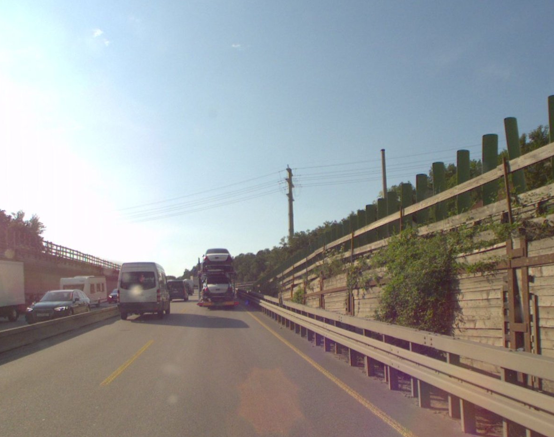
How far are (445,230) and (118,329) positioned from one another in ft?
38.1

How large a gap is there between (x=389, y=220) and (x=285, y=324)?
763cm

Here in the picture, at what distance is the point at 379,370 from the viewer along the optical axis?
8.21m

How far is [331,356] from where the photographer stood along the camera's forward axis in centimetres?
964

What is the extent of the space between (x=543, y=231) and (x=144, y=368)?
6510 mm

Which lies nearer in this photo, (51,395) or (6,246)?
(51,395)

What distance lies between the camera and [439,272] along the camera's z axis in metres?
7.55

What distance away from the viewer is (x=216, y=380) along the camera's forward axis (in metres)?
7.16

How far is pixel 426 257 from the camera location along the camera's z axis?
8.21 meters

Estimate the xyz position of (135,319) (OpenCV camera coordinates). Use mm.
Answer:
(-6752, 4681, 20466)

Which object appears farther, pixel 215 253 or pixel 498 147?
pixel 215 253

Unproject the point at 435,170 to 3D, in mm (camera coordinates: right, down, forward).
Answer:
(2765, -782, 8941)

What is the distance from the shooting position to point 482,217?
721 centimetres

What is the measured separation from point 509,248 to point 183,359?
613cm

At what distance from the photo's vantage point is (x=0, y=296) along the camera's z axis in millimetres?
18400

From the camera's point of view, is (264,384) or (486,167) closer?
(264,384)

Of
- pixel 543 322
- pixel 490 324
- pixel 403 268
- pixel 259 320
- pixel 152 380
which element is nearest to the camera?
pixel 543 322

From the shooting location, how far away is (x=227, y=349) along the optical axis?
34.7 ft

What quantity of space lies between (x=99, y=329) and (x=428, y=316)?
12.1 metres

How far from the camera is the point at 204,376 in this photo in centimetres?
735

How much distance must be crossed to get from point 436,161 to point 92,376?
7.19 meters

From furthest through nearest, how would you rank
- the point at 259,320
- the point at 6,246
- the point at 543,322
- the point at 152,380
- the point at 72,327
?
the point at 6,246 > the point at 259,320 > the point at 72,327 > the point at 152,380 > the point at 543,322

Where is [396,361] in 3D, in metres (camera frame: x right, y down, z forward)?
(1.59, 1.96, 6.37)
